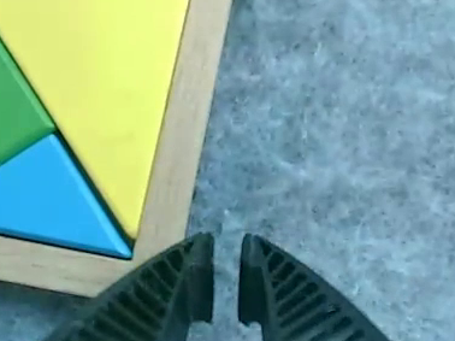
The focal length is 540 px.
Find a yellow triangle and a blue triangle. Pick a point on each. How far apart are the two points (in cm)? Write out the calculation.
Yellow triangle: pixel (89, 23), depth ≈ 12.9 cm
Blue triangle: pixel (37, 198), depth ≈ 12.3 cm
Gap in the image plane ≈ 4.2 cm
Depth gap = 12.9 − 12.3 = 0.6 cm
Total distance = √(gap in the image plane² + depth gap²) = √(4.2² + 0.6²) = 4.2 cm
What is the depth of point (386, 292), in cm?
13.2
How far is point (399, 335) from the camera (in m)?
0.13
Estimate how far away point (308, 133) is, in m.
0.14
